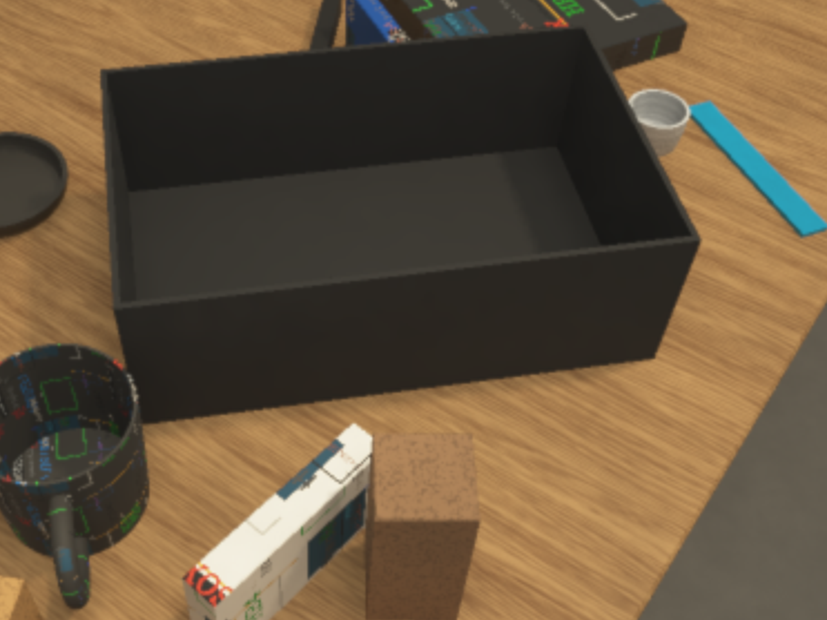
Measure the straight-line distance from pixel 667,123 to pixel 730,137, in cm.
Around 4 cm.
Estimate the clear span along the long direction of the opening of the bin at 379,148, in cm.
Around 28 cm.
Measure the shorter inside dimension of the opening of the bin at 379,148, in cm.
Around 17 cm.
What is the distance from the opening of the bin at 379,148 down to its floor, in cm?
Around 9 cm.
